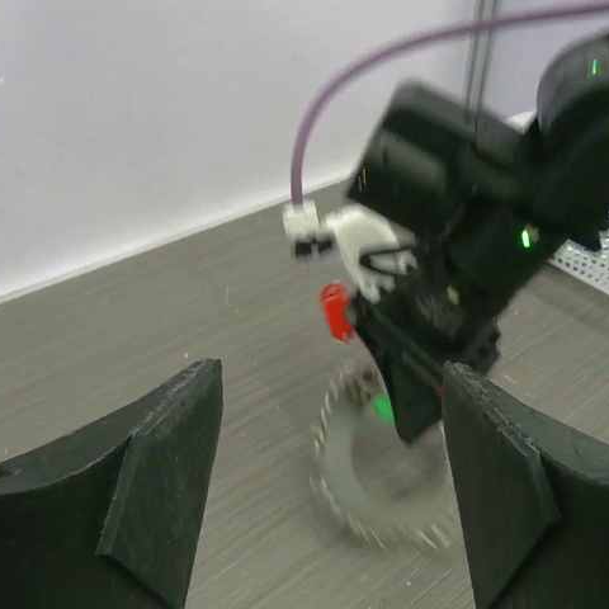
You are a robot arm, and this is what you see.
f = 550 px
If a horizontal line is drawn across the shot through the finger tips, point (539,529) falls below it.
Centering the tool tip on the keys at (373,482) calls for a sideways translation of 1.3 in right.
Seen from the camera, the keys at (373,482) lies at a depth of 18.5 in.
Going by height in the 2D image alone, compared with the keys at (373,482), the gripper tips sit higher.
